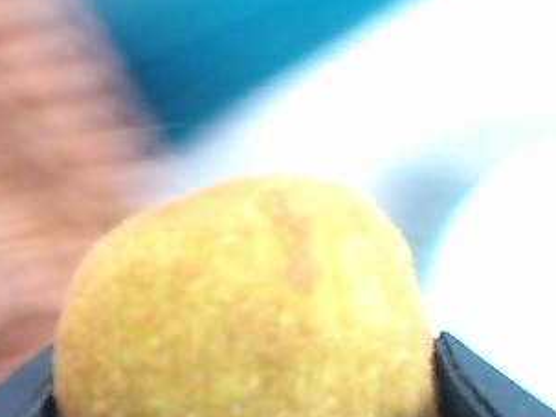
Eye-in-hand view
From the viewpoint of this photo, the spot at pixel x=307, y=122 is 29 centimetres away.
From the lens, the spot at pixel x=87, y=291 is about 11 centimetres away.
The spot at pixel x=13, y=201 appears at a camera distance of 24 centimetres.
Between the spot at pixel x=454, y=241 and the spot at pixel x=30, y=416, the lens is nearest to the spot at pixel x=30, y=416.
